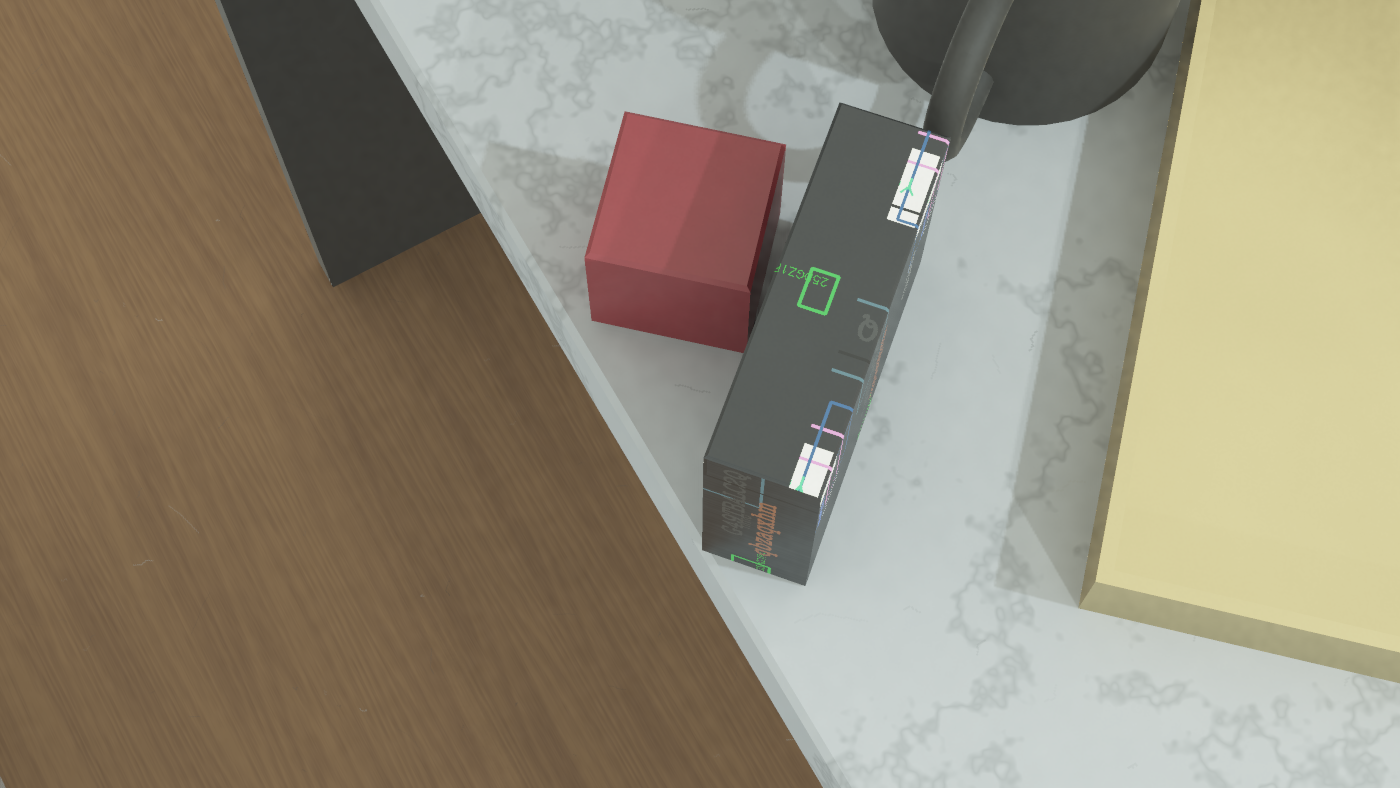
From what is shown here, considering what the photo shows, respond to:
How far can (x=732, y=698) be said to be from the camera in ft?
3.941

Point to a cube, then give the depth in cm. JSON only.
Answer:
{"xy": [684, 231], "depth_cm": 52.5}

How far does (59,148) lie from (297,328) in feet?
0.657

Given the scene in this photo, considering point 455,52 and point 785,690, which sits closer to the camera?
point 785,690

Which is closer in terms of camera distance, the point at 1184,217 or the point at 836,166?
the point at 836,166

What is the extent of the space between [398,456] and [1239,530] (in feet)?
2.564

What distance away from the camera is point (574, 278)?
1.860 feet

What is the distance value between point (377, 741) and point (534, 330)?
0.871ft

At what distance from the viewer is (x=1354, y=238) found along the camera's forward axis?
569 mm

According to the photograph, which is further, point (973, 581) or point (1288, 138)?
point (1288, 138)

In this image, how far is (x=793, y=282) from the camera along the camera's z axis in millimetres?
487

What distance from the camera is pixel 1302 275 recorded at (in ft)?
1.853

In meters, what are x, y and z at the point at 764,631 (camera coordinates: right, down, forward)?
(0.016, 0.060, 0.532)

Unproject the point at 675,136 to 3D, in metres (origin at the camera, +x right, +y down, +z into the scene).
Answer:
(-0.006, -0.065, 0.535)

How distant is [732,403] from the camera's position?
476 millimetres

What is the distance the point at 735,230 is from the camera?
0.525 m

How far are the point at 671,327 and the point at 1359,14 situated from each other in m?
0.217

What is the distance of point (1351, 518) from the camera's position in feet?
1.772
